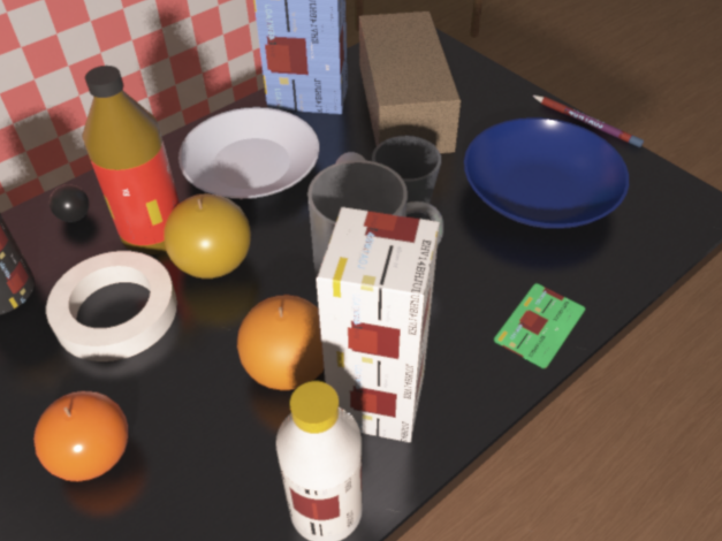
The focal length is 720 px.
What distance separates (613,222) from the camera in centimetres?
77.3

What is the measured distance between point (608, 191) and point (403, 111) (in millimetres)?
240

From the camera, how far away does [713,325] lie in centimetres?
157.8

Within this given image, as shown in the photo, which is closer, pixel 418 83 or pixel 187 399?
pixel 187 399

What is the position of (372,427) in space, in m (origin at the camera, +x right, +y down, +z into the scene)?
(0.010, 0.131, 0.600)

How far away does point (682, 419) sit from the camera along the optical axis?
1427mm

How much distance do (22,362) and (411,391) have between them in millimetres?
368

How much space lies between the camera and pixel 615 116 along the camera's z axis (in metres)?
2.06

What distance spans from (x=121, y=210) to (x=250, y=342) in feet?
0.69

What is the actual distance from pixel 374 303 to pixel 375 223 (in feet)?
0.20

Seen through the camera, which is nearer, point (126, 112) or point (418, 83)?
point (126, 112)

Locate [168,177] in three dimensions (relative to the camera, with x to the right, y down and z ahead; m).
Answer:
(-0.189, -0.091, 0.707)

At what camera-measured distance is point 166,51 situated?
108.8 cm

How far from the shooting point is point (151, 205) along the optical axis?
0.70 m

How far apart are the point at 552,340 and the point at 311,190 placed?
26.4cm

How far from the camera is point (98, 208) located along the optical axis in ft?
2.60

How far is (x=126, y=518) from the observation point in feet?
1.86

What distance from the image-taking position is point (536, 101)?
91.5 cm

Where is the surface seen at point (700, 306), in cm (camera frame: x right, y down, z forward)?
(76.4, 8.2, 161.2)

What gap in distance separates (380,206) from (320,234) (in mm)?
91
